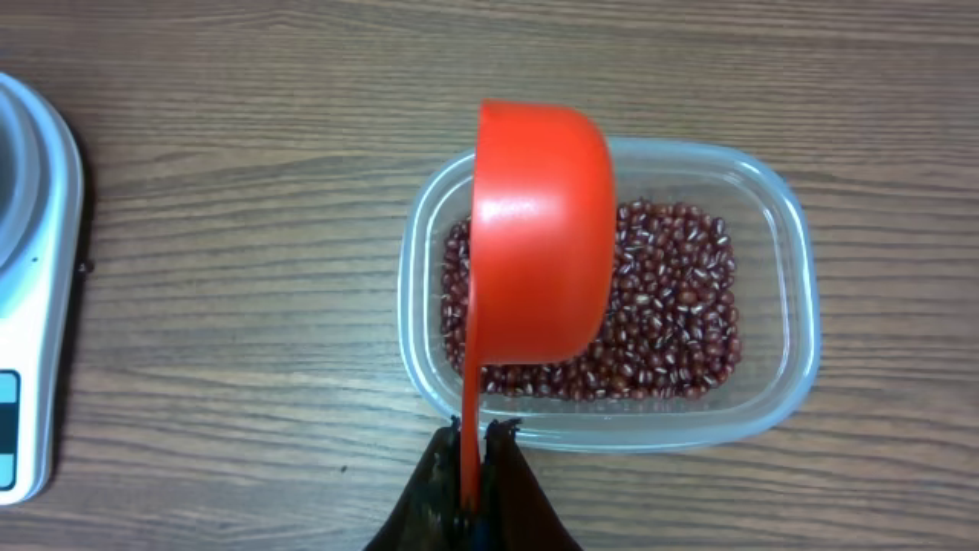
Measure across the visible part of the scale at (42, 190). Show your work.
Physical size ~ 19.6 cm
Opposite edges: (41, 98), (41, 489)
Size in pixels = 489 - 98 = 391 px
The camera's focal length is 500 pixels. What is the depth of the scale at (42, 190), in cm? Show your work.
Distance = focal length * physical size / size in pixels = 500 * 19.6 / 391 = 25.1 cm
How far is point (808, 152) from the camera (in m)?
0.277
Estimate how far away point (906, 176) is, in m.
0.275
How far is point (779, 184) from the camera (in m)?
0.194
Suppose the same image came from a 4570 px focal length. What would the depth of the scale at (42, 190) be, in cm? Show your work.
Distance = focal length * physical size / size in pixels = 4570 * 19.6 / 391 = 229.1 cm
